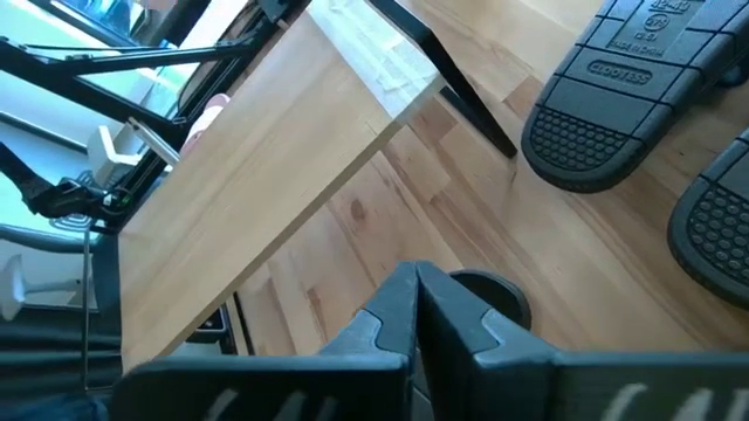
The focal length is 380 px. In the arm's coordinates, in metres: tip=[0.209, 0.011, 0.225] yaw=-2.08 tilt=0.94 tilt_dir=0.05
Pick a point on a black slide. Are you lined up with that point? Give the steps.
Black slide: at (657, 48)
Where the gripper would land, going straight down: (577, 334)
Offset right in the image ≈ 0.092 m
Offset up in the image ≈ 0.170 m
Image right, in the arm's axes = (cos(yaw), sin(yaw)) = (cos(-2.08), sin(-2.08)) = (-0.487, -0.873)
Image up, in the arm's axes = (-sin(yaw), cos(yaw)) = (0.873, -0.487)
Move = offset right * image right + offset up * image up = 0.092 * (-0.487, -0.873) + 0.170 * (0.873, -0.487) = (0.104, -0.163) m
New position = tip + move = (0.209, 0.011) + (0.104, -0.163) = (0.313, -0.152) m
Distance to move = sqrt(0.104^2 + (-0.163)^2) = 0.193 m
Lined up (within 0.02 m)? 0.193 >= 0.02, so no
